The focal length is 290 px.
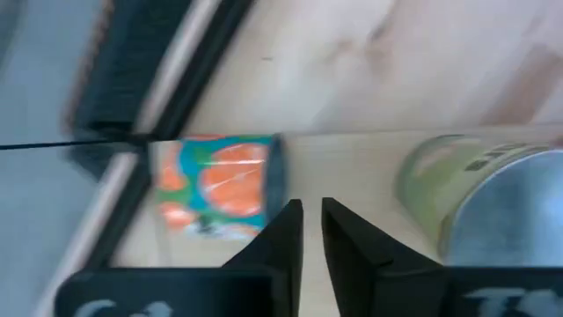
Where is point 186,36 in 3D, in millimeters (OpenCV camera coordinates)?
(-81, -103, 234)

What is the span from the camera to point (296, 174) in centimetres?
19.7

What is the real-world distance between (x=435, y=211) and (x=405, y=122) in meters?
0.13

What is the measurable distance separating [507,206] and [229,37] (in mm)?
218

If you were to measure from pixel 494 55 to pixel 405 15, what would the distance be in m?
0.07

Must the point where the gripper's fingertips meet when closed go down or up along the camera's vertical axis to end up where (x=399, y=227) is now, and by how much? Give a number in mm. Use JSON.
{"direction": "down", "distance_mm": 25}

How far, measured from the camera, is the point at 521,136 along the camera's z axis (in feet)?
0.55

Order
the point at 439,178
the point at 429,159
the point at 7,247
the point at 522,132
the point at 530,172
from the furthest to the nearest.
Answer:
the point at 7,247 → the point at 522,132 → the point at 429,159 → the point at 439,178 → the point at 530,172

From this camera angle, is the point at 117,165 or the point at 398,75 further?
the point at 117,165

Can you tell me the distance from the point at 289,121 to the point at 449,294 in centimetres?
20.9

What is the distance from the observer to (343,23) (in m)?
0.22

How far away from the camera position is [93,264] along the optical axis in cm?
27.3

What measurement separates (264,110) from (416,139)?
0.398 feet

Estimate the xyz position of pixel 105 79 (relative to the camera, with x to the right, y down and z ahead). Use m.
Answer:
(-0.163, -0.074, 0.257)

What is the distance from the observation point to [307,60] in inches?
9.04

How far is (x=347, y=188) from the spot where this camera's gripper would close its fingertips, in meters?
0.09

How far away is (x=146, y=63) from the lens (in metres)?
0.25

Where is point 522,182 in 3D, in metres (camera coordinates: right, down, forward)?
(0.072, 0.007, 0.086)

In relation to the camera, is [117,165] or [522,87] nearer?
[522,87]

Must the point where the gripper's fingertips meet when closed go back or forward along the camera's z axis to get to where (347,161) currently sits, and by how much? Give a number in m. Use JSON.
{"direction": "forward", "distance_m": 0.080}

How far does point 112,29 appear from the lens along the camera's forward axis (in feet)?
0.82

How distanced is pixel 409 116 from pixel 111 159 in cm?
26.5

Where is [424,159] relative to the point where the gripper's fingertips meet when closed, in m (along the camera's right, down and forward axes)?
(0.065, -0.020, 0.042)

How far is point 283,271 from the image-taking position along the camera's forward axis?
0.179 ft

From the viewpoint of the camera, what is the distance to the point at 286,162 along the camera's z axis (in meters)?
0.20

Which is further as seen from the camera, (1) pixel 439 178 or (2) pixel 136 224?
(2) pixel 136 224

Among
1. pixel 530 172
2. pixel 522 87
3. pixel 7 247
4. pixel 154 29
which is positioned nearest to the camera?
pixel 530 172
